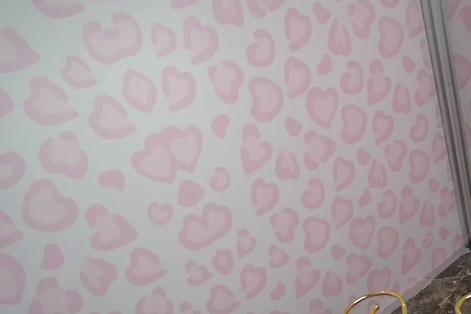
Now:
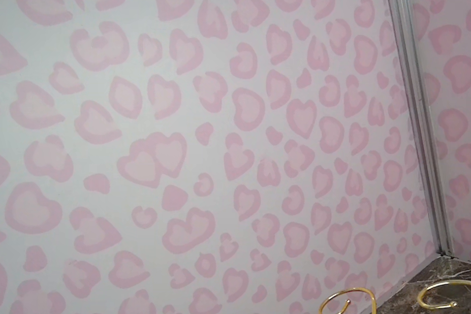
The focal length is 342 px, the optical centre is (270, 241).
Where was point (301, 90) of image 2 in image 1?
[321, 78]
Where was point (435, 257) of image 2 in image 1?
[464, 251]
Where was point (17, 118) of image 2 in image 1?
[31, 115]
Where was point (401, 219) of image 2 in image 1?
[428, 212]
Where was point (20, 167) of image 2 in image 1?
[35, 165]
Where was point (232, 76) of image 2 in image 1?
[249, 65]
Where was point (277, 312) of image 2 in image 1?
[297, 309]
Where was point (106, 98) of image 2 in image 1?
[120, 91]
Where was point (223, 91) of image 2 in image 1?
[240, 81]
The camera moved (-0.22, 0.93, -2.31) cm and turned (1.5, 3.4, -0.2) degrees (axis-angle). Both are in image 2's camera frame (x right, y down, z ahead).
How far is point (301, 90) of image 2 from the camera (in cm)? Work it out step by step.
Same point in image 1: (321, 78)
Lens distortion: small, but non-square pixels can throw off triangulation
Depth by eye ≈ 68.8 cm
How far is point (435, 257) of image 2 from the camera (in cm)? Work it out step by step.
Same point in image 1: (464, 251)
Lens distortion: small
Without the rotation = (464, 251) rotated by (-1.5, -3.4, 0.2) degrees = (438, 260)
Disparity in x = 438 - 435 = 3 px, too small to triangulate
Depth by eye ≈ 92.7 cm
